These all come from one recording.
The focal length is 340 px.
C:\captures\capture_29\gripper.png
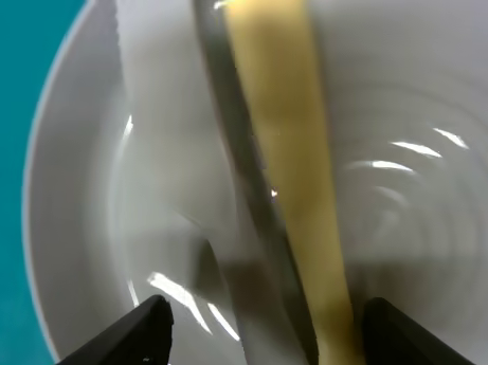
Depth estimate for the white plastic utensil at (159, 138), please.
9.3 centimeters
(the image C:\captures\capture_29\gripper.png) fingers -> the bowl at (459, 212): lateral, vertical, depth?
right 5.3 centimeters, up 2.7 centimeters, forward 1.1 centimeters
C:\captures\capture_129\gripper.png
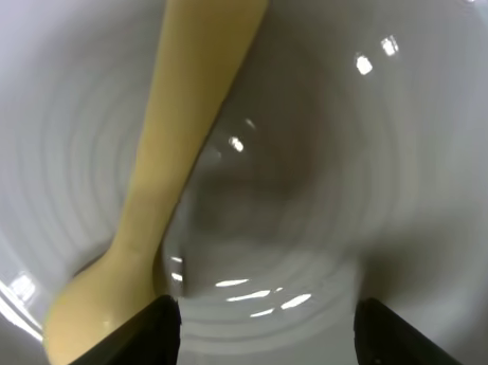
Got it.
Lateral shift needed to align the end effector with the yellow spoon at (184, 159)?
left 2.1 centimeters
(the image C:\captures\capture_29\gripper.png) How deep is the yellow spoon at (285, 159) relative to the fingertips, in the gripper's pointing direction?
1.0 centimeters
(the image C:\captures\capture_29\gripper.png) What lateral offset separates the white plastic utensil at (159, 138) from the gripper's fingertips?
left 2.9 centimeters
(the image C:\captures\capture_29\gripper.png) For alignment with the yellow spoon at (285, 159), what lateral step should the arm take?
right 0.5 centimeters
